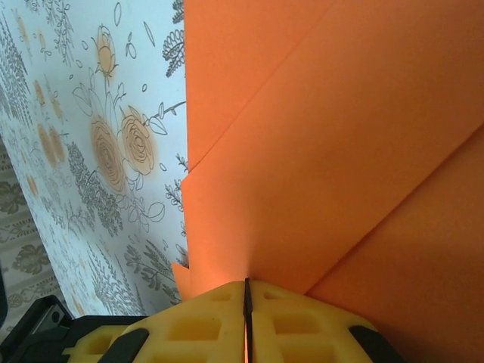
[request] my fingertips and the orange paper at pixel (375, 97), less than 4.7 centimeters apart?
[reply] no
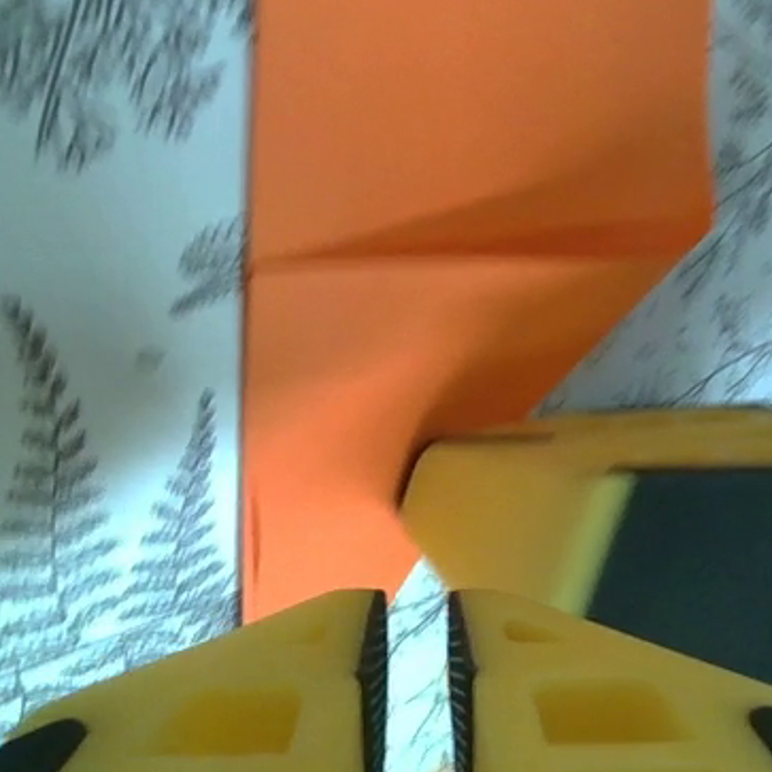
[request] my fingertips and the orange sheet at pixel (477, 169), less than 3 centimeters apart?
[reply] no
